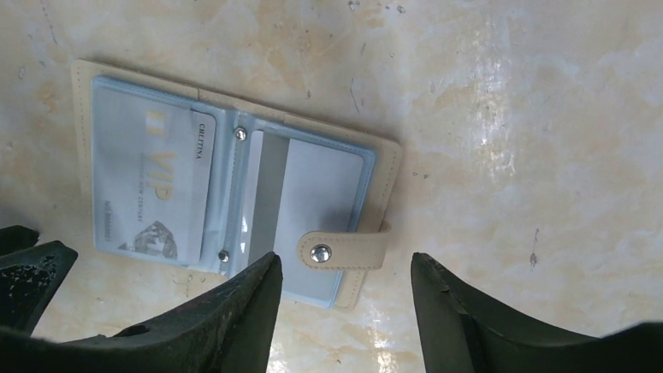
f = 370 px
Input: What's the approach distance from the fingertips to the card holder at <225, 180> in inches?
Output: 1.9
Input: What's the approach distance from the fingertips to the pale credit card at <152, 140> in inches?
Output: 2.3
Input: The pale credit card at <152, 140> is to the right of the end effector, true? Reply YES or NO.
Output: NO
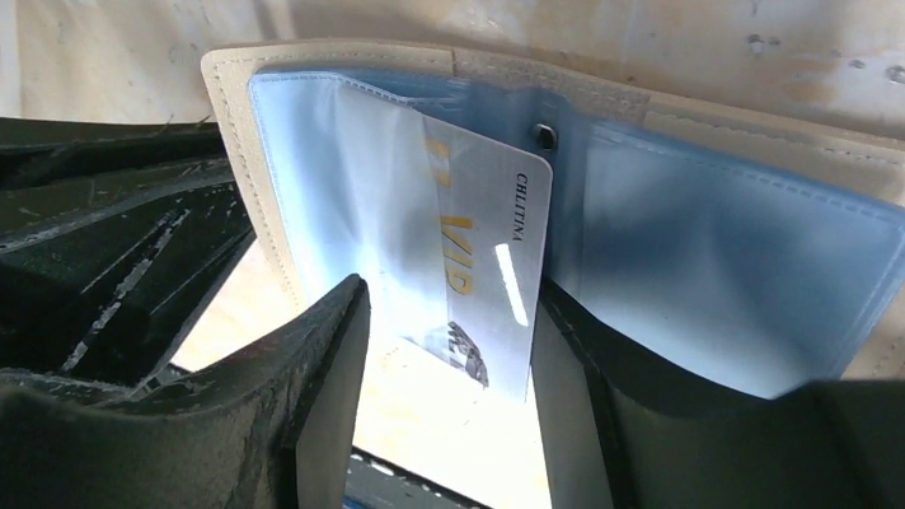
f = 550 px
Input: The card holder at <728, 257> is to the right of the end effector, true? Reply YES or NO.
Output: YES
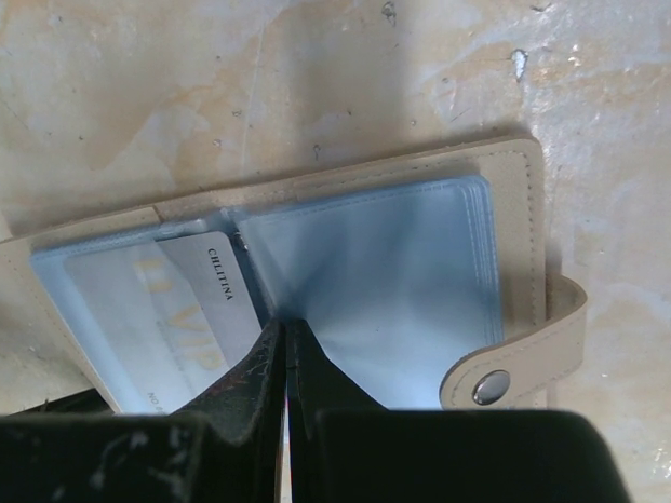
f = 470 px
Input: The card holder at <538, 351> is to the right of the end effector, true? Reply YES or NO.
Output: YES
